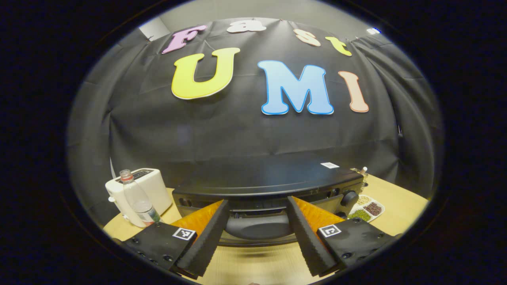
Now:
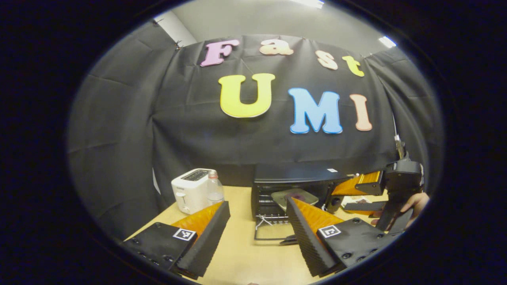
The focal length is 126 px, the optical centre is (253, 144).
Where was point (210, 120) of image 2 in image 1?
[160, 107]
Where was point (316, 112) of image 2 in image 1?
[296, 88]
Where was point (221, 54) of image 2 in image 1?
[185, 39]
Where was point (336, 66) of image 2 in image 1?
[318, 43]
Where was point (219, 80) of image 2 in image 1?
[175, 63]
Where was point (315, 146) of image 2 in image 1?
[298, 132]
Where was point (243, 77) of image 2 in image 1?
[201, 55]
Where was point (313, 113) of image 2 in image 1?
[292, 88]
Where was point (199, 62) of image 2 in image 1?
[162, 50]
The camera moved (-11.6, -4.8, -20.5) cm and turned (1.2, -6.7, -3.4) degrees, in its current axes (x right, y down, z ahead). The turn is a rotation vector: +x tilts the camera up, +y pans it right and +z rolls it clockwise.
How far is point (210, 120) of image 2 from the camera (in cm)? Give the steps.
Same point in image 1: (160, 107)
Lens distortion: too large to triangulate
Depth by eye ≈ 70.2 cm
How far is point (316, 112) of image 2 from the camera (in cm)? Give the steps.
Same point in image 1: (296, 88)
Lens distortion: too large to triangulate
Depth by eye ≈ 69.0 cm
